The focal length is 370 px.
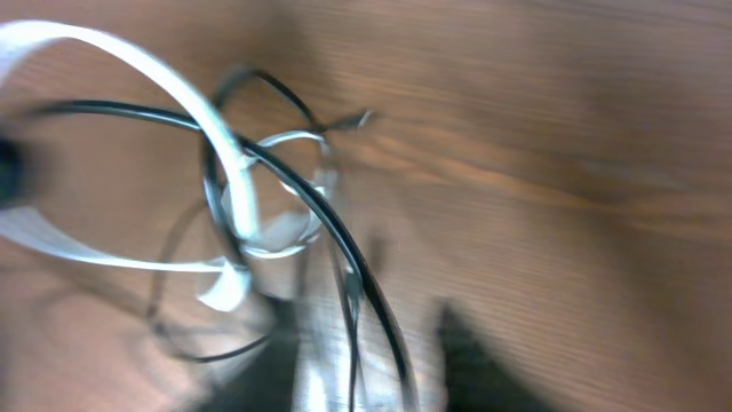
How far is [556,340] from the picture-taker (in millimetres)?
302

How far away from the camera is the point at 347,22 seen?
0.386m

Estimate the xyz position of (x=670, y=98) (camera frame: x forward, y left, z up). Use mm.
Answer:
(324, -272, 93)

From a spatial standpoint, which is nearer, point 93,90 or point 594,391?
point 594,391

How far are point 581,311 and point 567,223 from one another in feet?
0.240

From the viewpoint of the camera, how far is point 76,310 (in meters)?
0.371

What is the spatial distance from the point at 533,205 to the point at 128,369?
0.406m

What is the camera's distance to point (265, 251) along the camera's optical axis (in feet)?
1.158

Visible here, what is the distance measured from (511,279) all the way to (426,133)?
0.152 metres

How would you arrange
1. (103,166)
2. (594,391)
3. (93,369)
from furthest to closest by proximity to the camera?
(103,166), (93,369), (594,391)

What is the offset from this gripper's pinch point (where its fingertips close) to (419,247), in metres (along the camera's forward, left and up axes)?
(0.238, -0.051, -0.004)

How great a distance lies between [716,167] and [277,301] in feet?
1.297

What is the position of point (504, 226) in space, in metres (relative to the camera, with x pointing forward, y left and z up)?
(0.325, -0.125, -0.019)

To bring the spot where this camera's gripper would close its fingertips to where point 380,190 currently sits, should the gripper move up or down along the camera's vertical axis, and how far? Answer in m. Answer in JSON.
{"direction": "up", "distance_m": 0.048}

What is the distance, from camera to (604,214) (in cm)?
31.5

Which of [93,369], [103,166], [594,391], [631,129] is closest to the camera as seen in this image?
[594,391]

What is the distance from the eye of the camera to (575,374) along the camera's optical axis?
0.295 meters

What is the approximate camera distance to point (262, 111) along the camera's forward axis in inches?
15.00

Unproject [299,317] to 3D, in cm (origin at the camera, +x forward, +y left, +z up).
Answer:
(33.6, 5.7, -10.3)

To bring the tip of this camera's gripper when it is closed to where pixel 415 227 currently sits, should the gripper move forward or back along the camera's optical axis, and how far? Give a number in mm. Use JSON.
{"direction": "forward", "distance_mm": 241}

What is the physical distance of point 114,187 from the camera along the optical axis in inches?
15.36

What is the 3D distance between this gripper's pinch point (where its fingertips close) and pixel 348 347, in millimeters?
248

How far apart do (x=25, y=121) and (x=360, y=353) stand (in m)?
0.458

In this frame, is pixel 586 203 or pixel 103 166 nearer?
pixel 586 203

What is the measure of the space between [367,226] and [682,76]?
0.310m

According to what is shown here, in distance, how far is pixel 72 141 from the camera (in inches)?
16.11

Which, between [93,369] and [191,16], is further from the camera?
[191,16]
